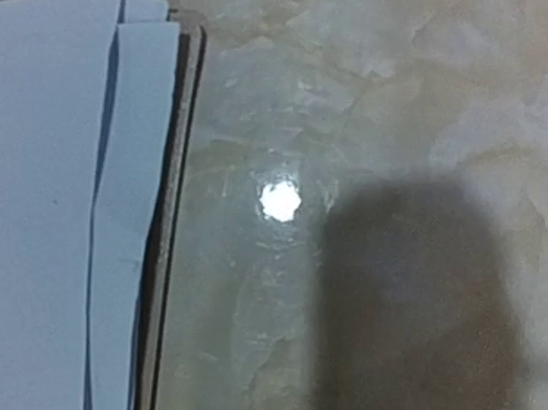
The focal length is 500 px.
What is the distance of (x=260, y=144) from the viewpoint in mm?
102

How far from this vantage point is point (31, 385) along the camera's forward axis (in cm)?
9.9

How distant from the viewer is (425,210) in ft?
0.320

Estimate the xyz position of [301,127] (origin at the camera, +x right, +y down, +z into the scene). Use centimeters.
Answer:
(0.6, -1.6, 10.2)

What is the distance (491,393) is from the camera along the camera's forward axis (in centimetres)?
9.2

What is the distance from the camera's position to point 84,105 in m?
0.103

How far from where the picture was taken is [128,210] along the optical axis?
3.98 inches

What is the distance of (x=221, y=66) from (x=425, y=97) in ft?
0.143

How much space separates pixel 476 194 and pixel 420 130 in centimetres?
1.7

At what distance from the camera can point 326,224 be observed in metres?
0.100

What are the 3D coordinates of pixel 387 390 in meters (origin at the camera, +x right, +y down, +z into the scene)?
(0.023, 0.037, 0.095)

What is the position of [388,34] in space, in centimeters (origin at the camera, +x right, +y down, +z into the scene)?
(2.5, -3.6, 10.1)

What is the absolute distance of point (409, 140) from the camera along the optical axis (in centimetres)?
9.9

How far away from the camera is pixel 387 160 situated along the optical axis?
9.9 centimetres

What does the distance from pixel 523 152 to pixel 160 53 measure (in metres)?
0.080

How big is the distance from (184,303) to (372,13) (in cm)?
7.3
